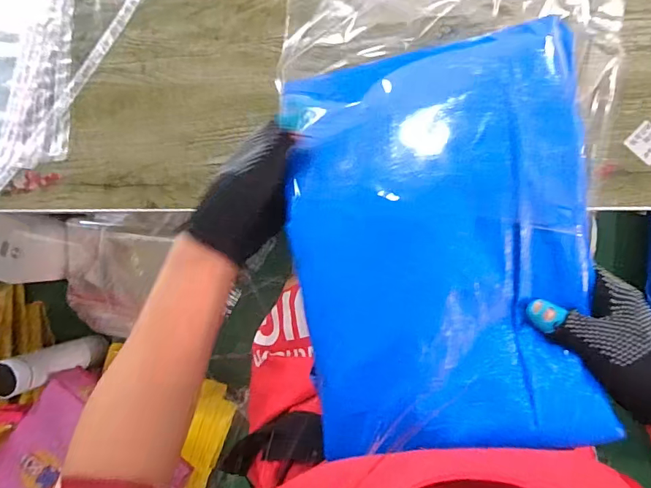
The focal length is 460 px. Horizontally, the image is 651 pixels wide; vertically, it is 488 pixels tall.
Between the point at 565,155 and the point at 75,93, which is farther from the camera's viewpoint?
the point at 75,93

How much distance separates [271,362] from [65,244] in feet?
2.147

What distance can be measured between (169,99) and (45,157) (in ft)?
0.485

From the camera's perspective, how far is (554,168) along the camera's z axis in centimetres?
31.7

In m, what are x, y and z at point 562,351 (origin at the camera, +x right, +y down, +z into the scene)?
(0.174, 0.079, 0.319)

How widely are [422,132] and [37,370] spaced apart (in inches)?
31.94

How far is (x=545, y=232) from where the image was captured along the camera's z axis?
1.039 feet

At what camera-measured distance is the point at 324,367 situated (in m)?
0.329

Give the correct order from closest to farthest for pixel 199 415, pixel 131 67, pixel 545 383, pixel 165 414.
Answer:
pixel 545 383 → pixel 165 414 → pixel 131 67 → pixel 199 415

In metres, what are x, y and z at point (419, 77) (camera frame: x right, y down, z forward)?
(0.073, -0.127, 0.351)

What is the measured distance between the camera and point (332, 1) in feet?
1.393

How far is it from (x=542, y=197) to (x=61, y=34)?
0.498m

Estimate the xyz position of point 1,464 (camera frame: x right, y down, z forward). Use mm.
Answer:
(-580, 400, 852)

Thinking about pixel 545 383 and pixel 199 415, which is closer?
pixel 545 383

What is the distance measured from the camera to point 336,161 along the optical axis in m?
0.336

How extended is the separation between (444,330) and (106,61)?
1.412 ft

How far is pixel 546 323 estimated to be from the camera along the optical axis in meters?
0.318

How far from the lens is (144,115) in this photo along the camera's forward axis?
47.1 centimetres

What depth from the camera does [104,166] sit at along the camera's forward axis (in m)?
0.484

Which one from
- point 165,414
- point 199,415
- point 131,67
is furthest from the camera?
point 199,415

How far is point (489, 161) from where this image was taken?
1.046ft

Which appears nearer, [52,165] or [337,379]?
[337,379]

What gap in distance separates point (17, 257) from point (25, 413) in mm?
286
